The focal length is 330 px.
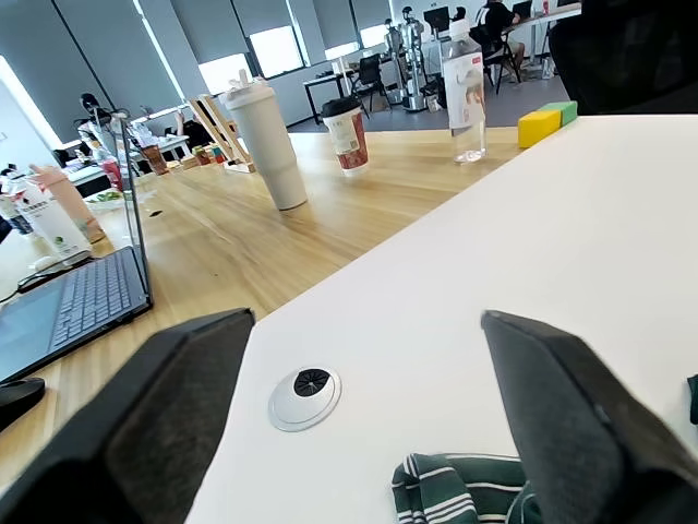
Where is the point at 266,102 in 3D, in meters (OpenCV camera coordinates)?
(-0.143, -0.290, 0.526)

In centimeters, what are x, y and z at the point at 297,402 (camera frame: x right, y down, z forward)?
(-4.5, 8.8, 24.8)

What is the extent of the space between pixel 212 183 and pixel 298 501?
89.5cm

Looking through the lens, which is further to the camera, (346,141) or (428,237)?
(346,141)

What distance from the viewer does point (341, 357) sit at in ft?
0.89

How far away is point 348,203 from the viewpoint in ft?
1.77

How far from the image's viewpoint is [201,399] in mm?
71

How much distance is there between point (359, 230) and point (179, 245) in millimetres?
345

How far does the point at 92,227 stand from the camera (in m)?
0.74

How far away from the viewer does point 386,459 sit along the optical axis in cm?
19.7

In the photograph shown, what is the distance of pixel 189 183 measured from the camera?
982mm

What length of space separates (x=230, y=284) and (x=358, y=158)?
1.221ft

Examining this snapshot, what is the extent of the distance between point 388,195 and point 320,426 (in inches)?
15.16

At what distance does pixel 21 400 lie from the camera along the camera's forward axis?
32.8 centimetres

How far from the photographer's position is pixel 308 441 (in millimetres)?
220

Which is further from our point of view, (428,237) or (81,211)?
(81,211)

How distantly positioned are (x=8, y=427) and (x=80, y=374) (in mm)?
74

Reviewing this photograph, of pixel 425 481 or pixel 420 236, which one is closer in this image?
pixel 425 481

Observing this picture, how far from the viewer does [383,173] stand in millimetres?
611

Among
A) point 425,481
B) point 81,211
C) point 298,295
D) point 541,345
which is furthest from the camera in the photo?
point 81,211

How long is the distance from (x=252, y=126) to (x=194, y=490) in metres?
0.56

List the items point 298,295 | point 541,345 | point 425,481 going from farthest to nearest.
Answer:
point 298,295
point 425,481
point 541,345

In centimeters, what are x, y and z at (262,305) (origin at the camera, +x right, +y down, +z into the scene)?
(-10.6, 2.3, 36.9)
